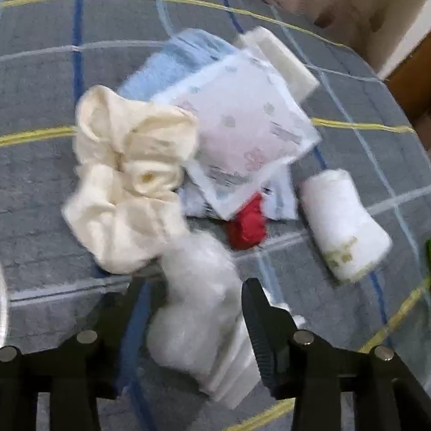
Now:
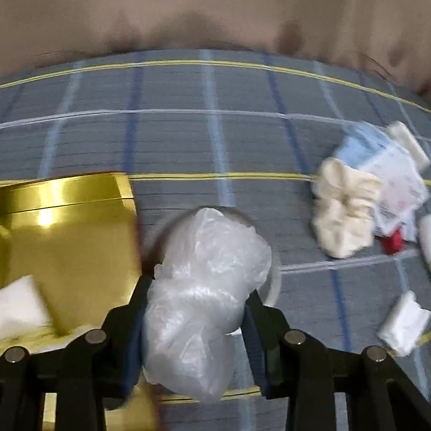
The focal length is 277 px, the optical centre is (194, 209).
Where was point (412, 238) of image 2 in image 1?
[291, 214]
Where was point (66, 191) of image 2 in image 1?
out of view
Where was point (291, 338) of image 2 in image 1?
on the gripper
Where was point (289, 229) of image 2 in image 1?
[32, 225]
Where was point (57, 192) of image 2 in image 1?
out of view
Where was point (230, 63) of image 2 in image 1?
out of view
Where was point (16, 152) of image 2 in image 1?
out of view
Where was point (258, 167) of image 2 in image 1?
[6, 129]
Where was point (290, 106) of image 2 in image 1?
[93, 34]
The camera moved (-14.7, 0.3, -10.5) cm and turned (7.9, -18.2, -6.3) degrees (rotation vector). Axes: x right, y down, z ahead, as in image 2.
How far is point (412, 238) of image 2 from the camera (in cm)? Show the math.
In image 1: (291, 214)
Lens distortion: too large to triangulate
Depth by eye ≈ 26.1 cm
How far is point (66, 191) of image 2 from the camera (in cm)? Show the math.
In image 1: out of view, so can't triangulate
Depth by eye ≈ 24.5 cm
